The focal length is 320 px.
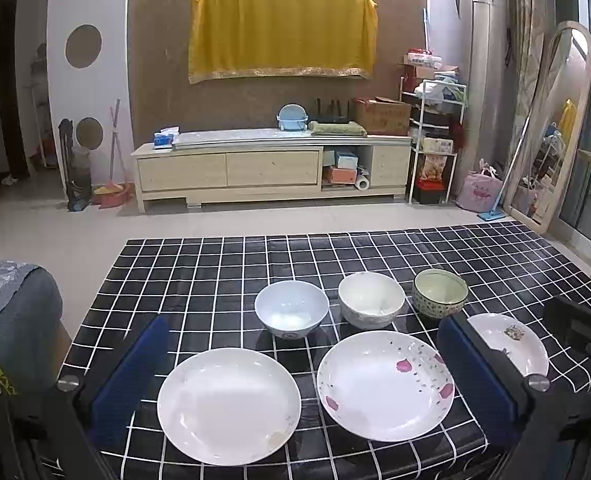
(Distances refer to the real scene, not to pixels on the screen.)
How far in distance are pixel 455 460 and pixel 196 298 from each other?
0.496 m

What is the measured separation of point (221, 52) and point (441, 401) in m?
2.024

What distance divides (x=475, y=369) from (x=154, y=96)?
2.223m

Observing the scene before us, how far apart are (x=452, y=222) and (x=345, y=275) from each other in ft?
4.867

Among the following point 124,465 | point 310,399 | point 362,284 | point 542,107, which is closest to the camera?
point 124,465

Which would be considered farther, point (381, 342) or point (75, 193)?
point (75, 193)

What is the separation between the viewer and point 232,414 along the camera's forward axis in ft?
1.169

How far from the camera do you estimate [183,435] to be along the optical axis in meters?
0.312

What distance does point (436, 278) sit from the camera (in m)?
0.552

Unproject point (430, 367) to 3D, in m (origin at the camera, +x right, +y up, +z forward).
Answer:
(0.194, -0.187, 0.407)

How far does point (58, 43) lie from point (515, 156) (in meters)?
3.339

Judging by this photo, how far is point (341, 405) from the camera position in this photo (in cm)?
37.2

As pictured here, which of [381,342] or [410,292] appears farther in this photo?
[410,292]

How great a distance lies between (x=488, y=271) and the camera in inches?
24.93

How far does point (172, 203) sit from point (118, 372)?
2008 millimetres

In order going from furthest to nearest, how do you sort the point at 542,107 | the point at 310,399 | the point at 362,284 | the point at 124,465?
the point at 542,107 > the point at 362,284 > the point at 310,399 > the point at 124,465

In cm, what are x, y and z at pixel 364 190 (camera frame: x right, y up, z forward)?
(44.0, 31.3, 199.5)

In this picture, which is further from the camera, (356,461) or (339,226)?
(339,226)

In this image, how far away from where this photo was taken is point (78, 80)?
1.617m

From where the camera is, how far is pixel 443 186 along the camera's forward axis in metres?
1.986

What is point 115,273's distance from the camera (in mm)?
606

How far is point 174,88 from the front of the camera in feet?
5.931

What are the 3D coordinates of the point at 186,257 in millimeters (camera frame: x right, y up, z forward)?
(-240, -40, 678)
